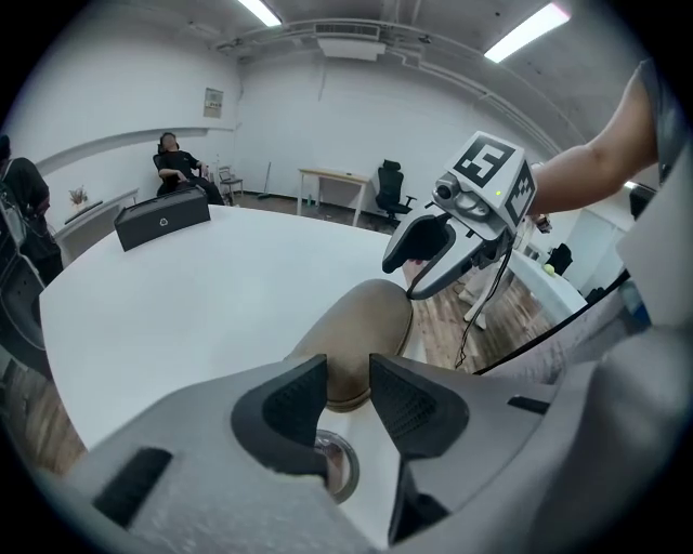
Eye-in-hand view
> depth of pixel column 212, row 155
7.4 ft
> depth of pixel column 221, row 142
7.5 ft
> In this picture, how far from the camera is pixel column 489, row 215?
0.4 ft
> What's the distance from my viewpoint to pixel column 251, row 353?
0.5 ft
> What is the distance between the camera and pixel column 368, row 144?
8.0 ft
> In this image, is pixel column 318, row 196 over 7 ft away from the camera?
Yes
